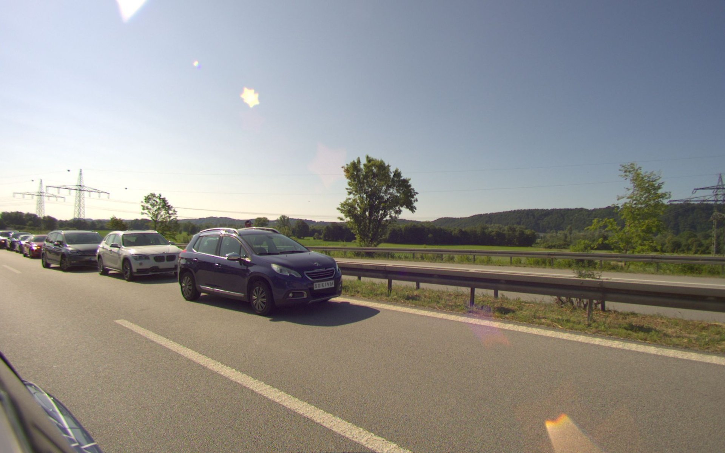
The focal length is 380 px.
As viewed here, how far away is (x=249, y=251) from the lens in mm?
6949

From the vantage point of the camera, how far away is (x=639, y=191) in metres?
19.7

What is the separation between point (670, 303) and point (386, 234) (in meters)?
27.1

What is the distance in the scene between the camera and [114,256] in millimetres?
12264

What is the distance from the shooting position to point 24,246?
24677 mm

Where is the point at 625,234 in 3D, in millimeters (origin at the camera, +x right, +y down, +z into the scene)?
(13749, 459, 19297)

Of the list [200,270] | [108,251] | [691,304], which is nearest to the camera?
[691,304]

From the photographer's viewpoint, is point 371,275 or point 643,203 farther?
point 643,203

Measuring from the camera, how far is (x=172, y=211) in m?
66.4

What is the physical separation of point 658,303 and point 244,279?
634 cm

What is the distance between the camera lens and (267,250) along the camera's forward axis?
28.1 feet

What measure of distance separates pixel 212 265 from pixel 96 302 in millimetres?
3055

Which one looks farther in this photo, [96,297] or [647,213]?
[647,213]

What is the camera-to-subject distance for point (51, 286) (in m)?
10.9

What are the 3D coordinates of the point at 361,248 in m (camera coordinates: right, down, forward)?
(0.31, 1.60, 26.17)

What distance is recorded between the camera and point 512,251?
19.3 m

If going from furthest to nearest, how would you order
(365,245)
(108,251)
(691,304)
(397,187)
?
(397,187) > (365,245) > (108,251) > (691,304)

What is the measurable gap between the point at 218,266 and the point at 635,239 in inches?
796

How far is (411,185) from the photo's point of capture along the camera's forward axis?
3180cm

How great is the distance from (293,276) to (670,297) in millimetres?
5433

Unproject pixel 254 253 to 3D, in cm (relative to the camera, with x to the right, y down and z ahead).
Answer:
(-193, 51, 708)

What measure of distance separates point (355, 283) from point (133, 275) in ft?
22.4

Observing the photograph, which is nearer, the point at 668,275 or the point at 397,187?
the point at 668,275
